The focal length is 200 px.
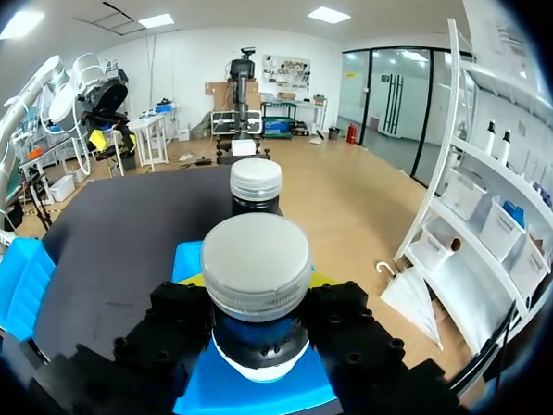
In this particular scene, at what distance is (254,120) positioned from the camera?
3.21 metres

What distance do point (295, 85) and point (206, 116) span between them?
201.3 centimetres

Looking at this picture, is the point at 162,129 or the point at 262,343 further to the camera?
the point at 162,129

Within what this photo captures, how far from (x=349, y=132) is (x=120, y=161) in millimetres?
4118

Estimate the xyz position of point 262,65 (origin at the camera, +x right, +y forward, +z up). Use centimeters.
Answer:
(-25.3, 322.6, 289.5)

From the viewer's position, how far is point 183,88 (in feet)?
9.89

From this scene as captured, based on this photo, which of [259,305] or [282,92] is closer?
[259,305]

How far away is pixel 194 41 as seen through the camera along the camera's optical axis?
250.4 centimetres

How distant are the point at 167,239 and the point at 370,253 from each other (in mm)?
1455

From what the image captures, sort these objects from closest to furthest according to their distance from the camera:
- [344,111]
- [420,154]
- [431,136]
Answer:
[431,136] → [420,154] → [344,111]

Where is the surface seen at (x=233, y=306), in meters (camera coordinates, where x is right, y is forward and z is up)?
(-0.015, 0.065, -0.037)

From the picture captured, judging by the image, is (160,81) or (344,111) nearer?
(160,81)

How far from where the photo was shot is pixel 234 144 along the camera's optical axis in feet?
7.54

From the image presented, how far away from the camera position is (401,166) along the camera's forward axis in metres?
2.92

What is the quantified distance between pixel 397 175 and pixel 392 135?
2.784ft

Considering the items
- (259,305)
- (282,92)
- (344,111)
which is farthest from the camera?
(344,111)

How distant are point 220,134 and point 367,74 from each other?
10.544 ft

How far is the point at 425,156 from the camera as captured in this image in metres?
2.40

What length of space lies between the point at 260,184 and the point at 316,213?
169.8cm

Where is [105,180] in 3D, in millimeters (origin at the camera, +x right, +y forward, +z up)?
(-619, 503, 92)

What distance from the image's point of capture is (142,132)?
7.208ft

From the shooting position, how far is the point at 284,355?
0.09m

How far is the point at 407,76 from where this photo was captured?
7.224 feet
